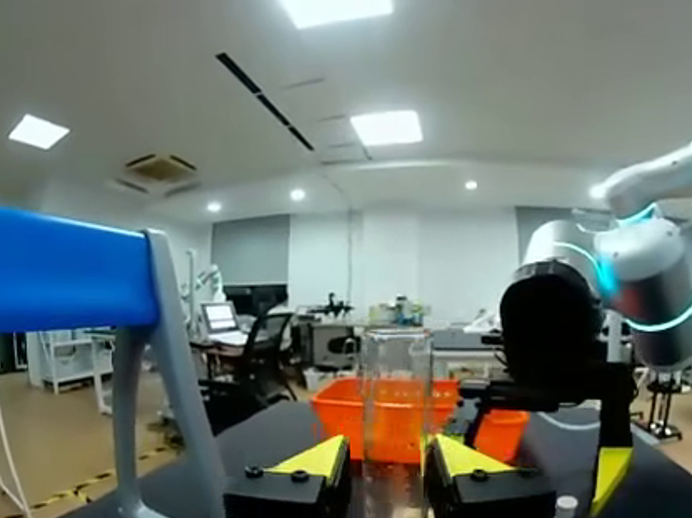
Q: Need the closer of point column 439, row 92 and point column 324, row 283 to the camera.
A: point column 439, row 92
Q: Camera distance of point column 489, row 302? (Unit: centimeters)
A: 487
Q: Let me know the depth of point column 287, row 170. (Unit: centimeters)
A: 423
